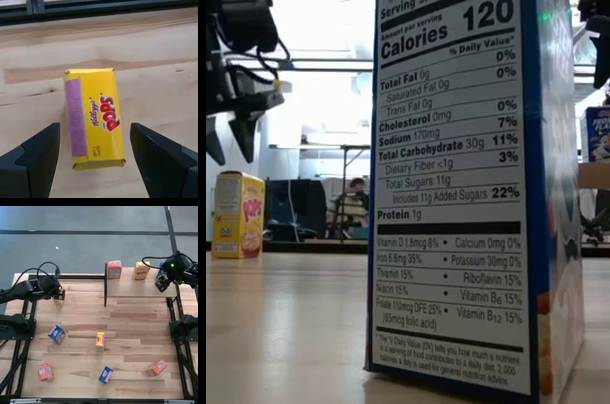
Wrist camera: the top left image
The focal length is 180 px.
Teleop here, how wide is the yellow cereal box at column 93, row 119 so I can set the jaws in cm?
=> About 3.8 centimetres.
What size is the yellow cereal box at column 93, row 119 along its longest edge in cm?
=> About 7.3 centimetres.
